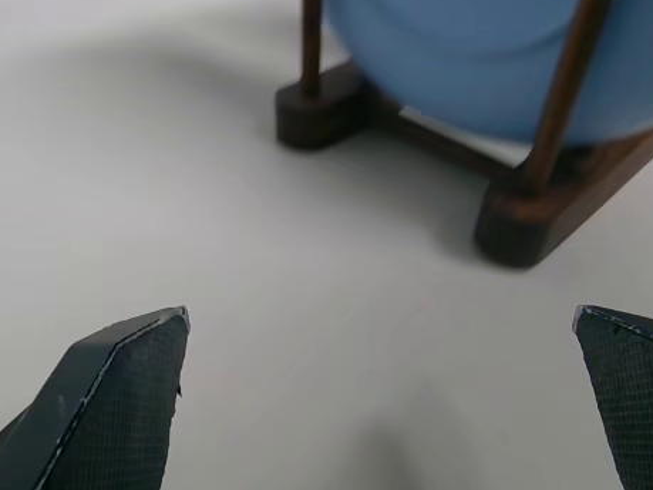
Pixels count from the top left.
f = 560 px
Taking depth into account, what's the distance between point (640, 165) and point (377, 269)?

approximately 125 mm

For point (438, 221) and point (144, 329), how much farther from the camera is the first?

approximately 111 mm

Give the depth of point (407, 305) relative to the camera.

approximately 161 mm

Find the depth of point (447, 2).

approximately 166 mm

Looking at this photo, is point (640, 165) or point (601, 362) farther from where the picture was taken?

point (640, 165)

What's the z-distance of point (377, 269) from the camera?

approximately 173 mm

I want to know how far point (447, 2) is from point (144, 329).

approximately 133 mm

